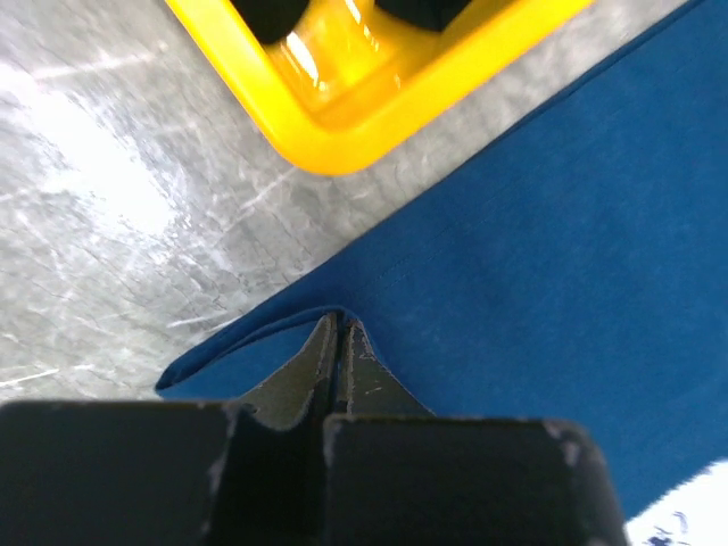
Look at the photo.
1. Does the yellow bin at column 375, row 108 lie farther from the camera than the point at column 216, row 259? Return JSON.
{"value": false}
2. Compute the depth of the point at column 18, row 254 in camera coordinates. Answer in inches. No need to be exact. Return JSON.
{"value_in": 6}
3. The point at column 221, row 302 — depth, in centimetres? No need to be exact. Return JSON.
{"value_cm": 19}
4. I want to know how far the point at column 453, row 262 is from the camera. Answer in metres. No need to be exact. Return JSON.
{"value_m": 0.20}
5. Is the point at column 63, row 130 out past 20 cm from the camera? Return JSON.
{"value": false}
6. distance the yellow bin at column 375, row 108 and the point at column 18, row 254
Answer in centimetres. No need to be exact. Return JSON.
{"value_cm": 15}
